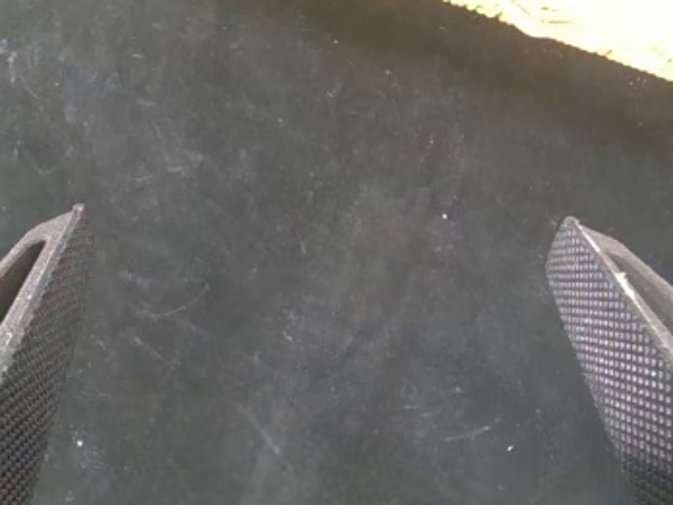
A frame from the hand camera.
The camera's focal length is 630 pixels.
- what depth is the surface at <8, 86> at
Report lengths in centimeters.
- ~25.9cm
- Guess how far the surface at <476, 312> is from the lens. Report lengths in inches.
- ~9.6in
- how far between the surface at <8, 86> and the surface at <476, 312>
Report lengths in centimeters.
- ~21.7cm
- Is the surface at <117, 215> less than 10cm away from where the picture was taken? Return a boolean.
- False
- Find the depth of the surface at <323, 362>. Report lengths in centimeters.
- ~25.1cm
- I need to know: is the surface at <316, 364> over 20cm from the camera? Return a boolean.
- True
